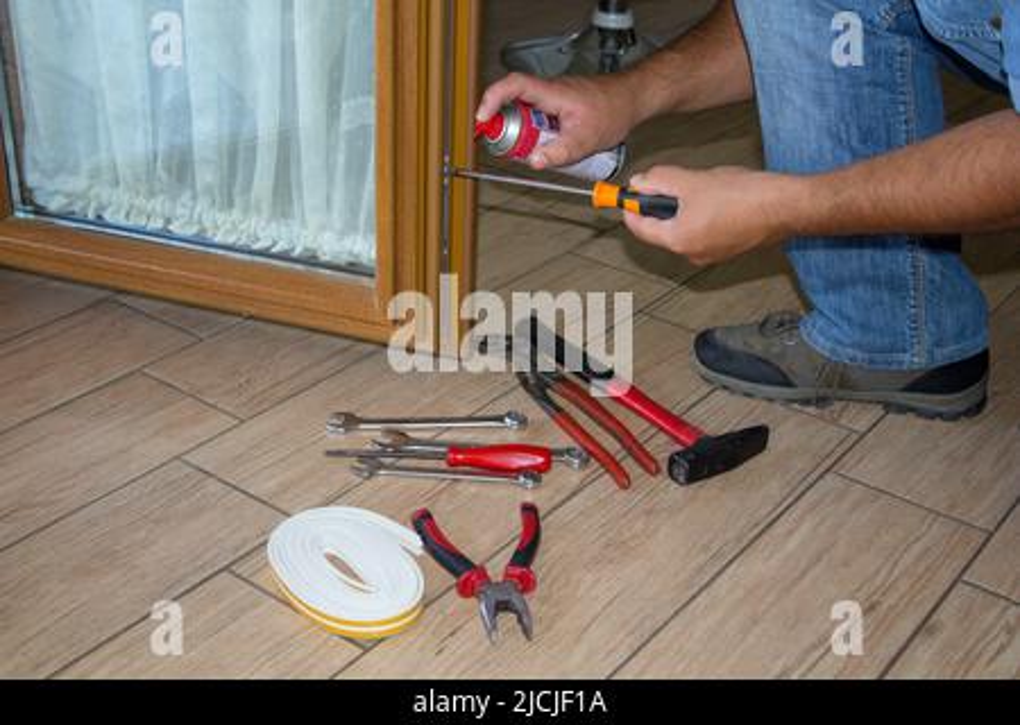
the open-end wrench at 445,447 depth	1.786 m
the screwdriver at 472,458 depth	1.762 m
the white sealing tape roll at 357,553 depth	1.655 m
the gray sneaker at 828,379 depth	1.903 m
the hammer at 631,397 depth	1.858 m
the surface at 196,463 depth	1.775 m
